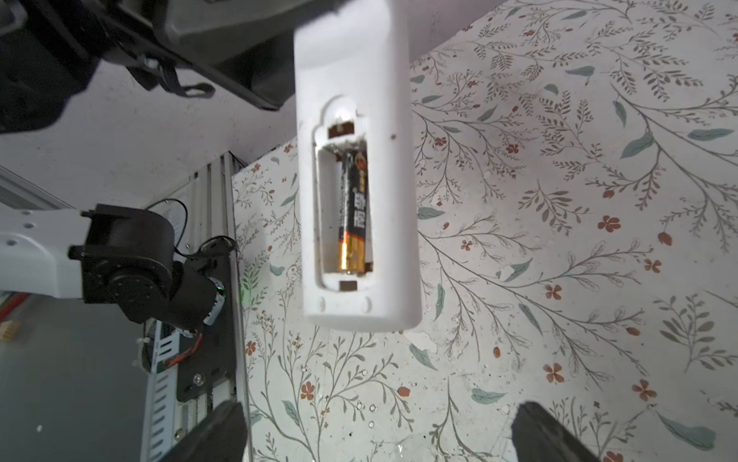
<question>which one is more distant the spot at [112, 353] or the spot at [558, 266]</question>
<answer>The spot at [112, 353] is the more distant one.</answer>
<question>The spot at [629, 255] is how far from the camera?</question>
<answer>Roughly 25.2 cm from the viewpoint.</answer>
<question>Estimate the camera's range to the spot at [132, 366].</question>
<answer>Around 40.9 cm.</answer>
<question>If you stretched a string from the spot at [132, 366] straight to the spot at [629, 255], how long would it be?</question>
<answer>The distance is about 56.2 cm.</answer>
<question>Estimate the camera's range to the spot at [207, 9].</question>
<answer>13.2 cm.</answer>
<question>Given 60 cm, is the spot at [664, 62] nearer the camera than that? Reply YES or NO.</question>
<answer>YES.</answer>
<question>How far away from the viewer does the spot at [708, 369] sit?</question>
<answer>19.7 cm from the camera.</answer>
